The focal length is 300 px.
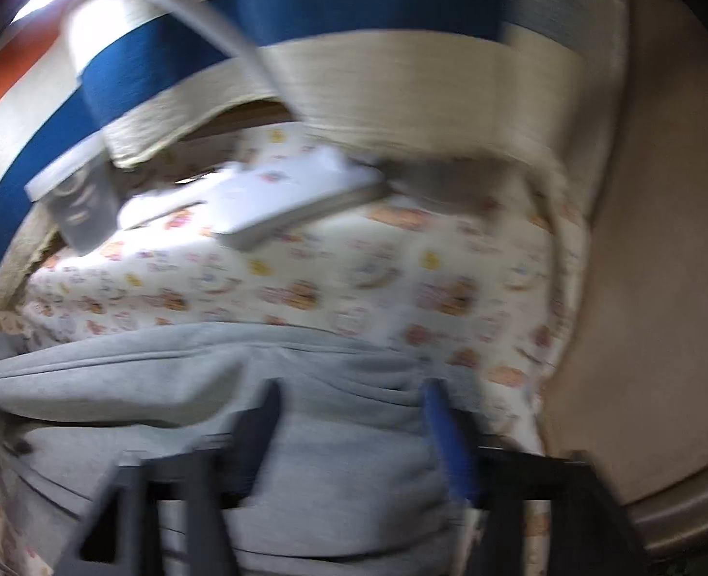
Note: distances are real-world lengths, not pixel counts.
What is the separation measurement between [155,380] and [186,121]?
0.214 meters

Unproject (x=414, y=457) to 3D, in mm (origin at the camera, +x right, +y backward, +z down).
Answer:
(40, -171, 112)

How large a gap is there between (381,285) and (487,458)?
0.530ft

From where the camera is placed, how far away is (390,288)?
0.726 ft

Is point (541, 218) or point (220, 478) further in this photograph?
point (541, 218)

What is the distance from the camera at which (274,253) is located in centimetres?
20.4

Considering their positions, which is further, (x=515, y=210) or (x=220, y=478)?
(x=515, y=210)

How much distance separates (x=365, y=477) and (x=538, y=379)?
188 millimetres

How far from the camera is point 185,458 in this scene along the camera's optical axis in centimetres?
6.3

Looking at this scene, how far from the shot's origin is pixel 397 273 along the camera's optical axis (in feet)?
0.705

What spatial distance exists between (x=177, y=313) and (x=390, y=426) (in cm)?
20.2

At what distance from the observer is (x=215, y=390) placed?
21.0 centimetres

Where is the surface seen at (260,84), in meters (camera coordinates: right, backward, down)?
(-0.075, -0.189, -0.164)

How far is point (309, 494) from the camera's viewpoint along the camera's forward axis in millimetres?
147

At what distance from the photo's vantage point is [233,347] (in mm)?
227

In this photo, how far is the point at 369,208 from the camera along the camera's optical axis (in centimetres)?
19.5

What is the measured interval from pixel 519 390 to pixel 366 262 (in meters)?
0.195

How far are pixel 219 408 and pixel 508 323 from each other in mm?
250

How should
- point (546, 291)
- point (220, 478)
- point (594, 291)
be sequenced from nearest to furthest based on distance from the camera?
point (220, 478), point (594, 291), point (546, 291)

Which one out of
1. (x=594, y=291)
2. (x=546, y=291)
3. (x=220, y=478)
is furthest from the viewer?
(x=546, y=291)

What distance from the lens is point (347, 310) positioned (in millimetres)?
231

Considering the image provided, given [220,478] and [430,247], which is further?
[430,247]

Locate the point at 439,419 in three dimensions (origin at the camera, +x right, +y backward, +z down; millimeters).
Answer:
(28, -88, 43)
